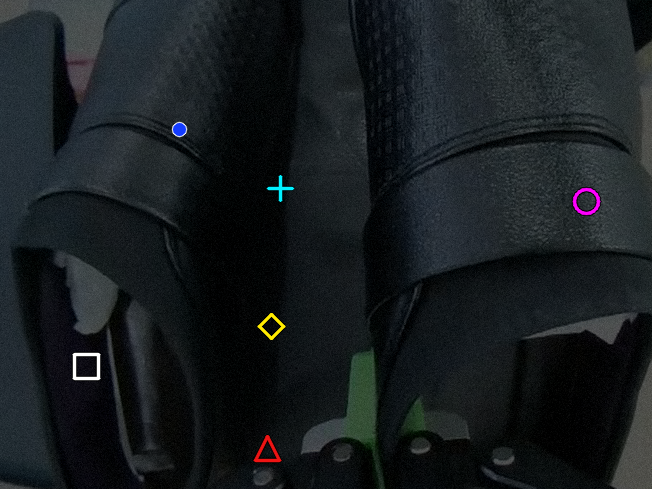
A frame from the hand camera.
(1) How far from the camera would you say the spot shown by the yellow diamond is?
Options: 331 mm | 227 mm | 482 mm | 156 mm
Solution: 227 mm
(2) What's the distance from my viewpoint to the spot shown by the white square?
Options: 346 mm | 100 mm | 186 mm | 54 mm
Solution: 186 mm
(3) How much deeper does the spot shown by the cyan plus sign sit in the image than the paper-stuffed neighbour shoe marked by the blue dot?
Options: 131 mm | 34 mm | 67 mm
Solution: 67 mm
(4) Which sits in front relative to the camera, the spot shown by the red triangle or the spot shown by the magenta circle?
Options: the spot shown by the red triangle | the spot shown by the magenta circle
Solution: the spot shown by the magenta circle
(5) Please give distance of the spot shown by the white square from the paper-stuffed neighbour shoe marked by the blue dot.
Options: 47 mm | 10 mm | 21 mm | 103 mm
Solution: 103 mm
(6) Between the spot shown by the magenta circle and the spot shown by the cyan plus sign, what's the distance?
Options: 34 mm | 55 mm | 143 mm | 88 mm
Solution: 143 mm
